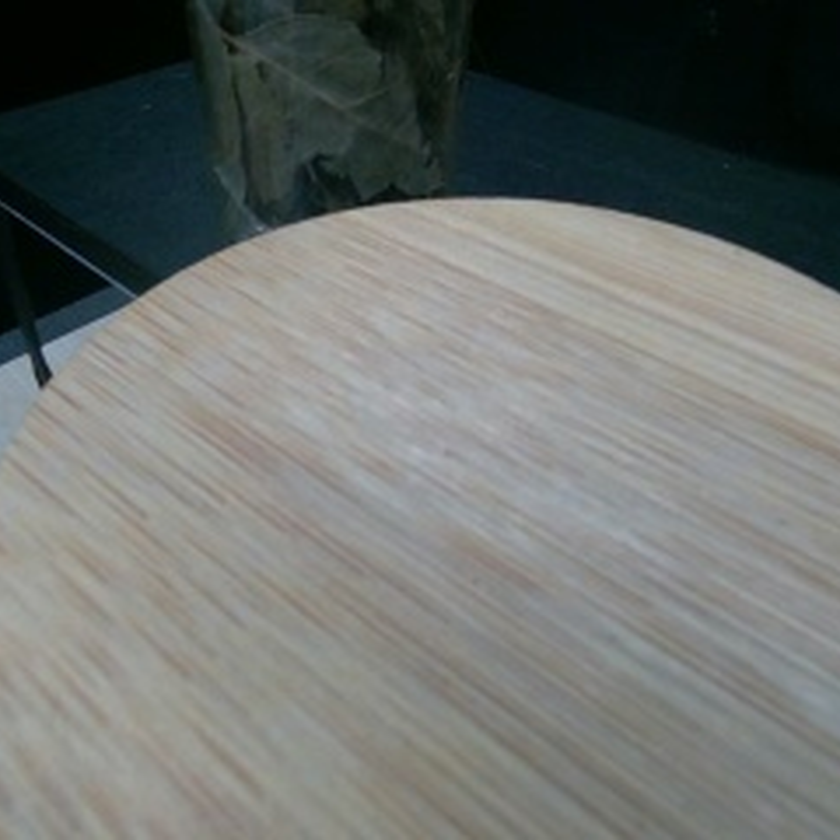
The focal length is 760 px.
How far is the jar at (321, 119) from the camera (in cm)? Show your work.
Real size: about 5.8 cm
Endpoints: (208, 119), (456, 119)
Size in the image = 456 - 208 = 248 px
Distance = focal length * real size / size in the image = 760 * 5.8 / 248 = 17.8 cm
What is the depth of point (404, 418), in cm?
7.0
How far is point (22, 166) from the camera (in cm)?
26.2
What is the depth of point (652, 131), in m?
0.294
